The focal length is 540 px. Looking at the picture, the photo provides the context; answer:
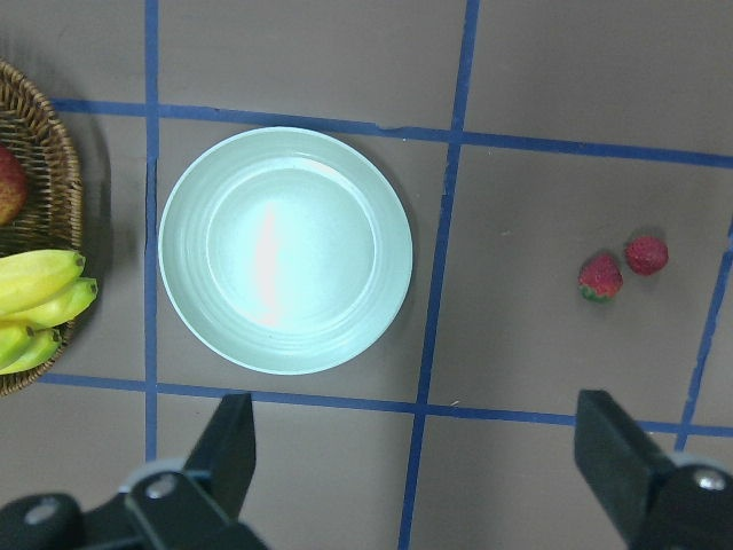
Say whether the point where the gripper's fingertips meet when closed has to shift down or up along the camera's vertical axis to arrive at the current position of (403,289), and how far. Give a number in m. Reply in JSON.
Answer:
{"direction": "up", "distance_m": 0.026}

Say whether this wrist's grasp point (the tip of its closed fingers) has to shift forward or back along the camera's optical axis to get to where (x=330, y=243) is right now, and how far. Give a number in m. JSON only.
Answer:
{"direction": "forward", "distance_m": 0.275}

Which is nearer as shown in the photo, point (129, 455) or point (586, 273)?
point (586, 273)

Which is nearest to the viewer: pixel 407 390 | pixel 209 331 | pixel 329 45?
pixel 329 45

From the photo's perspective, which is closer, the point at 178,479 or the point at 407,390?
the point at 178,479

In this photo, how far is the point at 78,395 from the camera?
0.471 m

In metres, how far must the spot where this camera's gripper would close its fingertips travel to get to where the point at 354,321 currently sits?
0.283

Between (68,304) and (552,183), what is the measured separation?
37.7 centimetres

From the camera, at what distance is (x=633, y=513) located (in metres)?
0.109

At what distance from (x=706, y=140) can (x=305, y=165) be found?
31.8cm

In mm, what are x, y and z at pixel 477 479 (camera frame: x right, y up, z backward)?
(93, -189, -490)

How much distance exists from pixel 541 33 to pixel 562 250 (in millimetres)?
169

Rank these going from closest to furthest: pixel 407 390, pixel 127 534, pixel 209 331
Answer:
1. pixel 127 534
2. pixel 209 331
3. pixel 407 390

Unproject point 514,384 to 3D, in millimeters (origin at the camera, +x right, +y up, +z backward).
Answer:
(122, -97, -469)

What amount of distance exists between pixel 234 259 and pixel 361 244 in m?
0.104

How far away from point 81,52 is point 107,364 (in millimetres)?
255

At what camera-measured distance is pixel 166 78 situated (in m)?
0.412

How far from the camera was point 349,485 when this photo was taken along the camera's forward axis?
0.491 metres

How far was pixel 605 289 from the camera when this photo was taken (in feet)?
1.378

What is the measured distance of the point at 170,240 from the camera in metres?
0.418

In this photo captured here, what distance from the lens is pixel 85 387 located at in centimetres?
46.9

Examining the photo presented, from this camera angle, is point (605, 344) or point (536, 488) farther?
point (536, 488)

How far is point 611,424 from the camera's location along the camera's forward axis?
0.123 meters

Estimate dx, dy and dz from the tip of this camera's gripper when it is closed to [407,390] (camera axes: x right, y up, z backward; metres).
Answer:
(0.016, -0.064, -0.311)

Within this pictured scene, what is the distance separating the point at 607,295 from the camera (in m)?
0.422

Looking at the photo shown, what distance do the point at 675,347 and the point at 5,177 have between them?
0.550m

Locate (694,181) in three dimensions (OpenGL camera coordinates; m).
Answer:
(0.257, 0.074, -0.431)
